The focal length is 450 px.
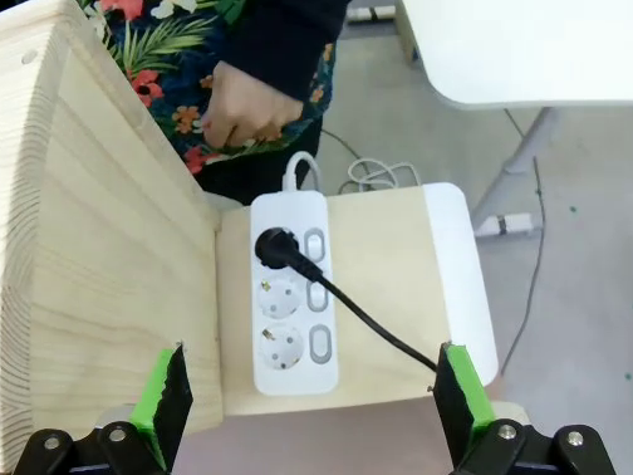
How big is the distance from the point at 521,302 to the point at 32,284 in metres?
1.407

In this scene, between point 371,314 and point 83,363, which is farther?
point 371,314

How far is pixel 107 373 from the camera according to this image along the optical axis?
0.190 meters

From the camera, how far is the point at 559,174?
57.02 inches

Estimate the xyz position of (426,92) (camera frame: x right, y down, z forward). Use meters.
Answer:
(0.407, -0.532, 1.583)

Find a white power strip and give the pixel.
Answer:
(293, 294)

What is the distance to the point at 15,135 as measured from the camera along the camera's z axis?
0.141 m

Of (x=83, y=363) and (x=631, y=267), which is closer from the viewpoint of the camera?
(x=83, y=363)

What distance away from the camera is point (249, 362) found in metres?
0.393

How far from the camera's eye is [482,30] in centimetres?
58.2

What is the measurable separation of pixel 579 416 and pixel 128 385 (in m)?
1.430

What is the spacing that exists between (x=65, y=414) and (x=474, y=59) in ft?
1.991

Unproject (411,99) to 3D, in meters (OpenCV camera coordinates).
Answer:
(0.346, -0.498, 1.575)

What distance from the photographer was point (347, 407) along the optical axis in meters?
0.424

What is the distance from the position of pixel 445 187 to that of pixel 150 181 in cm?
28.8

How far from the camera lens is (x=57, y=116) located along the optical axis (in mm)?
164

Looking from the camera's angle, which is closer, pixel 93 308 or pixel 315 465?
pixel 93 308

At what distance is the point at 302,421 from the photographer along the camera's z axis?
42.2 centimetres
